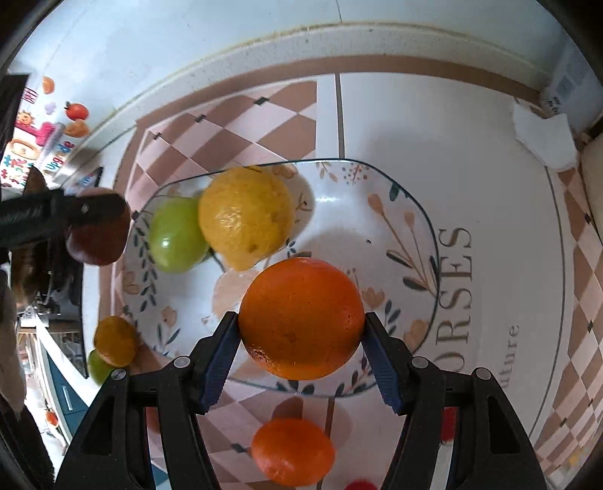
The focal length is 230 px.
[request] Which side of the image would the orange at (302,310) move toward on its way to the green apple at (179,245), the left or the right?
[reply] left
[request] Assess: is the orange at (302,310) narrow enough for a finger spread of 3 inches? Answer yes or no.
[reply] yes
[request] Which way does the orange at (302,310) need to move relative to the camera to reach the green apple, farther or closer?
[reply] farther
